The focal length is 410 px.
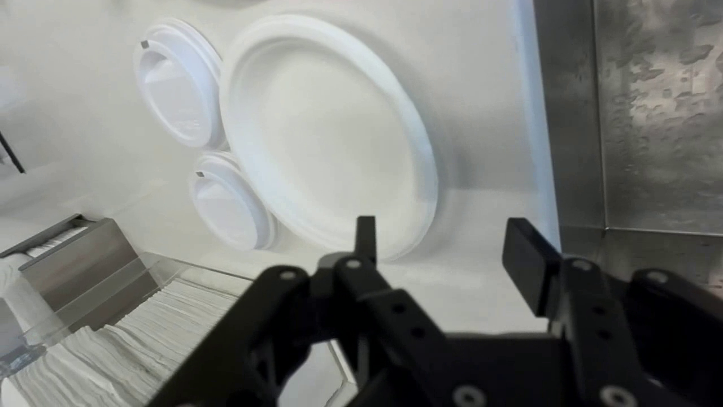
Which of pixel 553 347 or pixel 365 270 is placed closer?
pixel 553 347

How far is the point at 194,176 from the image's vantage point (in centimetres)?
32.3

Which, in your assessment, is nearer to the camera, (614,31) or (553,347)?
(553,347)

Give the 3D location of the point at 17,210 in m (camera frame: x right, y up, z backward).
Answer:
(-0.715, -0.010, -0.854)

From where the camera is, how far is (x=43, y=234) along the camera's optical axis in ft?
1.99

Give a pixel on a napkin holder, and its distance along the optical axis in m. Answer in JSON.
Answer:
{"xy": [90, 255], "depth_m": 0.535}

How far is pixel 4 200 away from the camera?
0.88m

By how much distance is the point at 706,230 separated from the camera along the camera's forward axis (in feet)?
1.03

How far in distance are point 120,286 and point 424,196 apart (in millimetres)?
478

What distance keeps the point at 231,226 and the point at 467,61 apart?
0.23 m

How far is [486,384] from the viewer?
7.2cm

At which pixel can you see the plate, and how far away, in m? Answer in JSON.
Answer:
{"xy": [333, 135], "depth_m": 0.236}

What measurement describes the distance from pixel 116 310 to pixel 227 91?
407mm

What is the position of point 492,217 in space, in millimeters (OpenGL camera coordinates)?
(66, -6, -214)

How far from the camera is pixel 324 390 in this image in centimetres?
39.8

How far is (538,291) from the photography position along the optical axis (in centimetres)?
13.9

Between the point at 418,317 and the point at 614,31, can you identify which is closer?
the point at 418,317

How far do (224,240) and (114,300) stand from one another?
276 millimetres

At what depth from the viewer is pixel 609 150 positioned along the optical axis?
32.2cm
